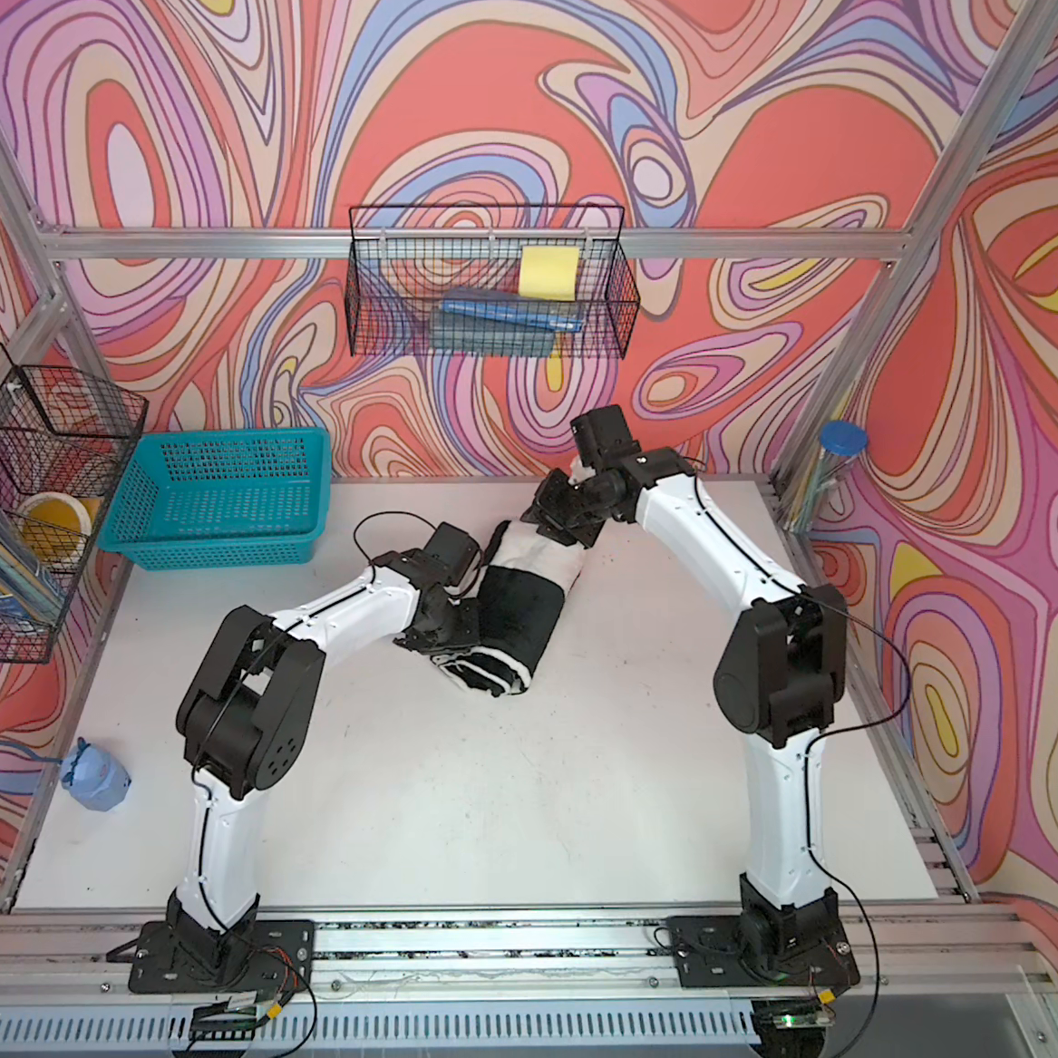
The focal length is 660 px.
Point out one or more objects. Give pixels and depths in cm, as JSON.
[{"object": "teal plastic basket", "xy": [258, 505], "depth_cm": 119.4}, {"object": "aluminium front rail", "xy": [612, 974], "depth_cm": 74.1}]
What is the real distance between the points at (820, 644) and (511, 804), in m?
0.45
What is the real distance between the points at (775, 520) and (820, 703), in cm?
68.0
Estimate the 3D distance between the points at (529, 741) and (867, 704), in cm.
50.5
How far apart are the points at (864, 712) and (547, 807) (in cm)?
49.8
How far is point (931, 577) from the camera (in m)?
0.90
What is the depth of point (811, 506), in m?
1.14
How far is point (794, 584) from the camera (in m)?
0.58
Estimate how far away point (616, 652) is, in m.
1.00
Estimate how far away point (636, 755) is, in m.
0.90
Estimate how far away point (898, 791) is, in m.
0.89
